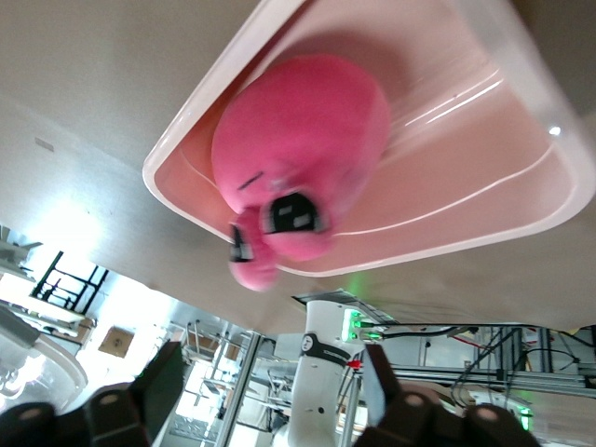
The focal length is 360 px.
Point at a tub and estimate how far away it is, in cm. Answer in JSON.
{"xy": [522, 169], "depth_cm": 28.2}
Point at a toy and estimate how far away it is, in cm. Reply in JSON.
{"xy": [298, 163], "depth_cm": 25.9}
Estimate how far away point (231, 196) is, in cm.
30.2
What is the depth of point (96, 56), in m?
0.42
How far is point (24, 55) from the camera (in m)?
0.45
